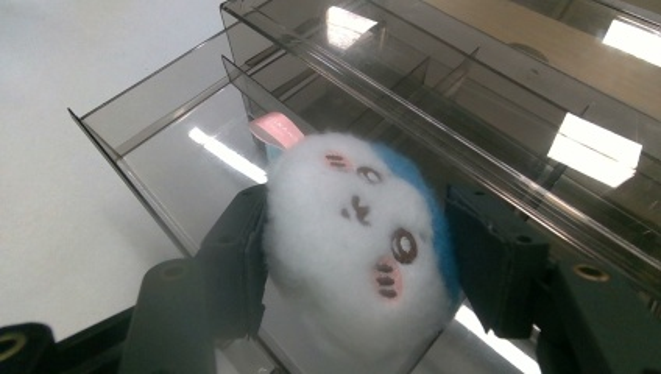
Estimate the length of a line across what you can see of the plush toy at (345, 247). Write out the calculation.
Physical span ≈ 5.1 cm
Edge pixels: (268, 269), (443, 221)
Apparent span = sqrt((443 - 268)^2 + (269 - 221)^2) = 181 px
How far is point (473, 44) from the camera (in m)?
0.212
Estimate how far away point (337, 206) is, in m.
0.092
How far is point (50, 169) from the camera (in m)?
0.228
